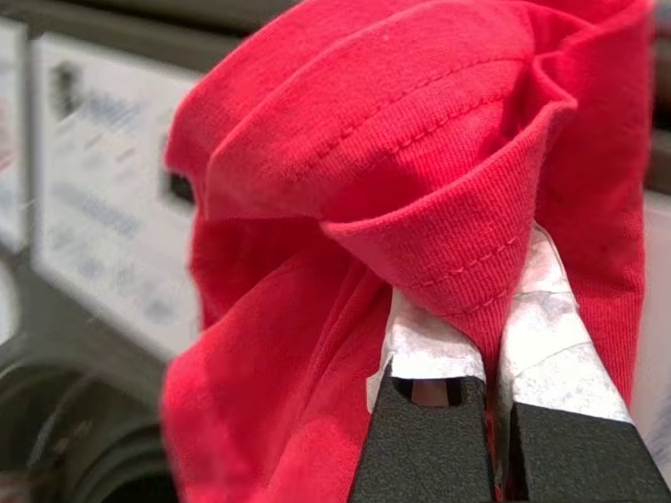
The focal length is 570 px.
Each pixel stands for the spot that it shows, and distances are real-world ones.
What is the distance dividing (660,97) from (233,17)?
0.15 m

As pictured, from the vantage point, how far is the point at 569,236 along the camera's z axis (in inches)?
4.63

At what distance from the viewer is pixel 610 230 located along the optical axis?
0.375 feet

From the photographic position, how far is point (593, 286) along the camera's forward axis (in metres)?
0.12

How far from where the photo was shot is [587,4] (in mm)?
106

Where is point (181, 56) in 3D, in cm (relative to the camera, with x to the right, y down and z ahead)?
(-6.0, -7.8, 24.1)

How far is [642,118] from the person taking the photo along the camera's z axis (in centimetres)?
10.6

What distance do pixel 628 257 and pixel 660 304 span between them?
0.69 inches

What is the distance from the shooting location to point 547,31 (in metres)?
0.11

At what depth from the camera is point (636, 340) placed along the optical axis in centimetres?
12.4

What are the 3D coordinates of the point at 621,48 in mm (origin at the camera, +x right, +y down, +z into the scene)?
(55, -39, 102)

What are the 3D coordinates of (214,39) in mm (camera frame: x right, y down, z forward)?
(-45, -81, 228)

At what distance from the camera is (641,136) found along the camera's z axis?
107mm

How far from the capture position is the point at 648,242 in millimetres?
123
